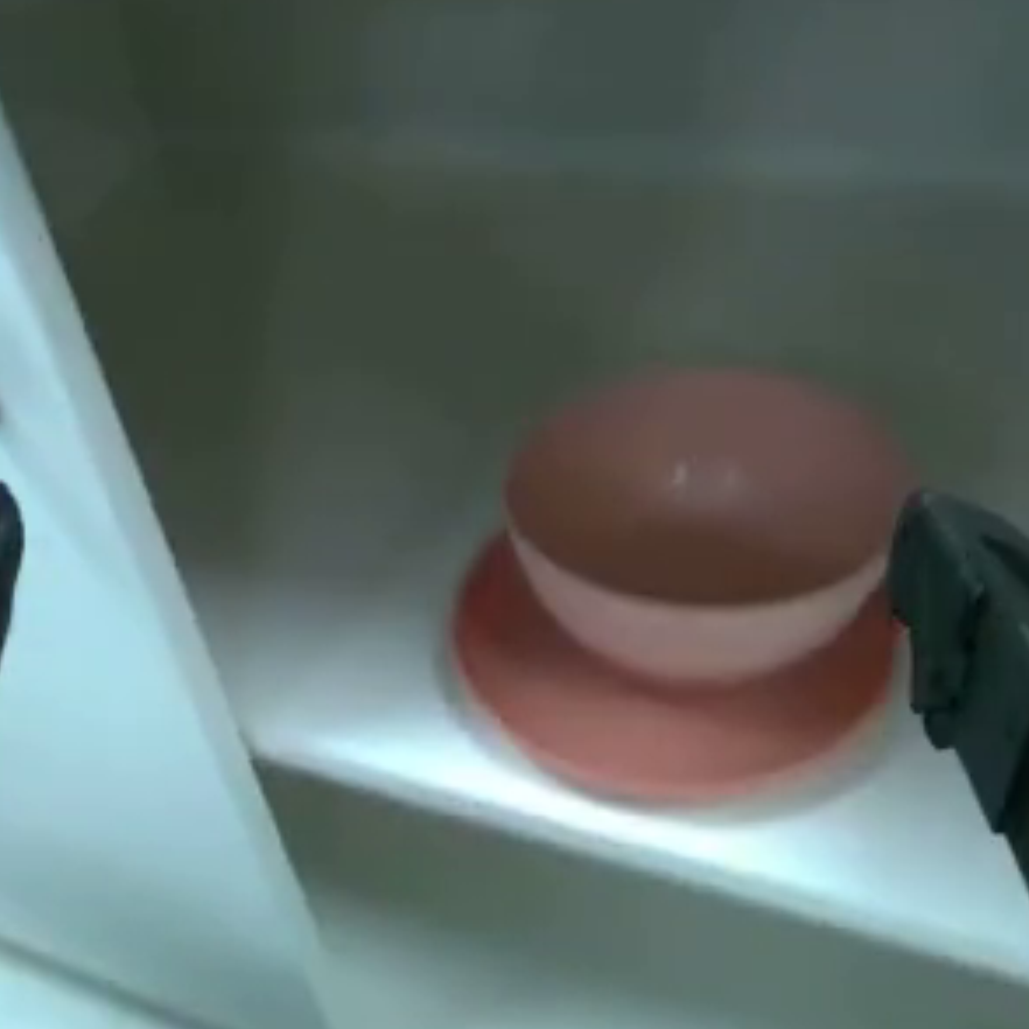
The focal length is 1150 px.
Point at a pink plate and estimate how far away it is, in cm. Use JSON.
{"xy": [656, 743], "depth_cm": 38.5}
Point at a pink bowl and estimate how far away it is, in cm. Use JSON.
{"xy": [712, 484], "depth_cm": 45.6}
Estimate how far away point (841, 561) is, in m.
0.416
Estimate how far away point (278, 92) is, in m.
0.765
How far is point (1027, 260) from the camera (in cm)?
54.2
